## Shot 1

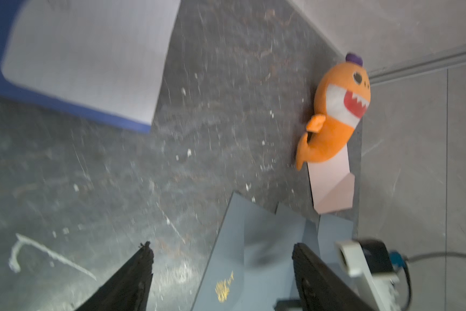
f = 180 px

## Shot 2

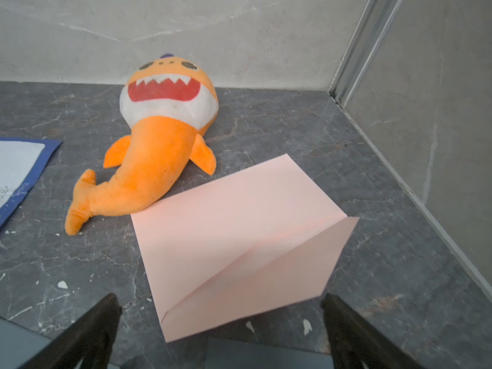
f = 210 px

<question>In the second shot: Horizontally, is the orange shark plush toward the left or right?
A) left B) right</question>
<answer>A</answer>
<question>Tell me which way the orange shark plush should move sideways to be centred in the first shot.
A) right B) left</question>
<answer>B</answer>
